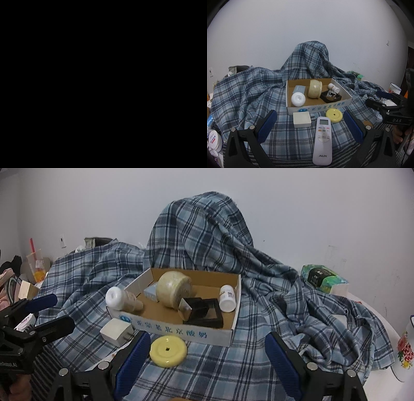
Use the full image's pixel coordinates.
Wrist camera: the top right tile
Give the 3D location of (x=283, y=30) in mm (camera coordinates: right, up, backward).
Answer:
(-163, 349, -372)

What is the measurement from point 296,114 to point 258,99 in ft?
0.59

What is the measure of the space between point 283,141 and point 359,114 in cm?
27.2

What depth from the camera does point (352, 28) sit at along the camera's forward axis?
443 mm

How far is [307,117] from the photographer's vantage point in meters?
0.21

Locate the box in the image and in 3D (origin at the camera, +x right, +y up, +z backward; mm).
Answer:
(319, 108), at (30, -70, -252)

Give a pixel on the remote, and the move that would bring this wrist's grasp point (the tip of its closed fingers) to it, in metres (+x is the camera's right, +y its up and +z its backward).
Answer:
(323, 139), offset (0.030, -0.088, -0.025)

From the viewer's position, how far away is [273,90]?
309 mm

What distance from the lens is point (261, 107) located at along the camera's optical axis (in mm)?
211

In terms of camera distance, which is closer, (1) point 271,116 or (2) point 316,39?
(1) point 271,116

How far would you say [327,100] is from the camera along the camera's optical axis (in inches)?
11.89

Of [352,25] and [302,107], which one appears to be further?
[352,25]

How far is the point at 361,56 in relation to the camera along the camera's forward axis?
1.944 feet

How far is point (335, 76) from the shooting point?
1.455 ft

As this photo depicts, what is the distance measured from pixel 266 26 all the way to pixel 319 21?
33.9 centimetres

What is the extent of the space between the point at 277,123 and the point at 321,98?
199mm

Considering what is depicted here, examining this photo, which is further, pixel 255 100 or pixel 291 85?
pixel 291 85

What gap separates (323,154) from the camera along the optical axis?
0.396ft

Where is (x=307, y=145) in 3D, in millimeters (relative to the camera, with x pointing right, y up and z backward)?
(-6, -143, -156)
